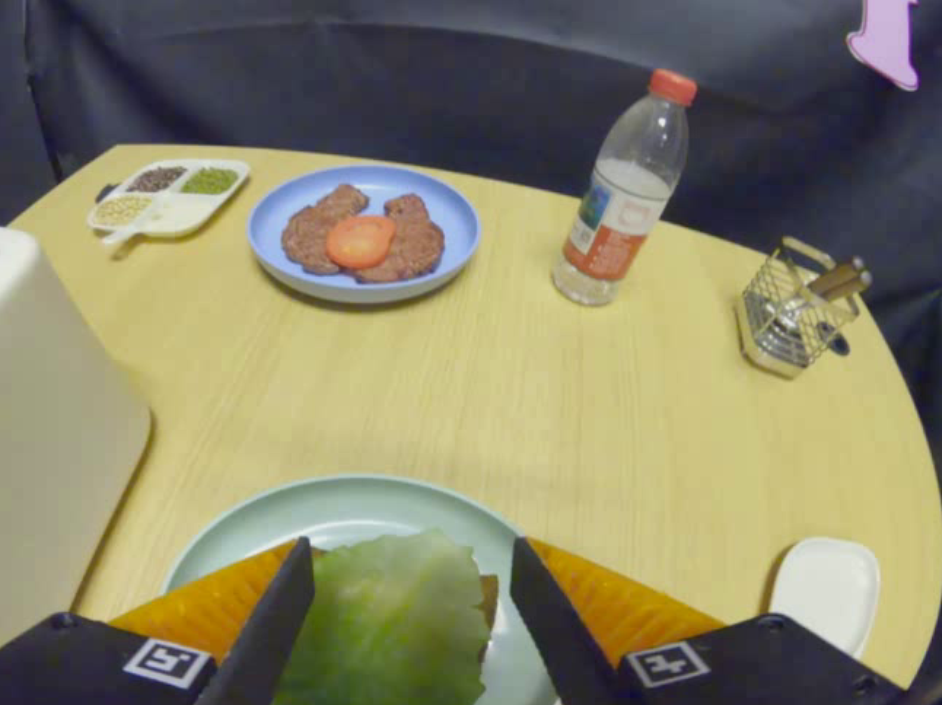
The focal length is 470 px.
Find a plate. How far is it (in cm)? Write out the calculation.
Position in the image: (385, 181)
Opposite edges: (248, 234), (479, 234)
Size in the image = 479 − 248 = 231 px
Physical size ≈ 21.1 cm
Distance = focal length × physical size ÷ size in the image = 470 × 21.1 ÷ 231 = 42.9 cm
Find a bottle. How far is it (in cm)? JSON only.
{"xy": [645, 144], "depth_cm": 27.4}
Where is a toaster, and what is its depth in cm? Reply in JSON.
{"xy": [41, 392], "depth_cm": 15.2}
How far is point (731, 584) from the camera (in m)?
0.224
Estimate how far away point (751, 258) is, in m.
0.517
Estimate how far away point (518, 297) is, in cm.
40.2
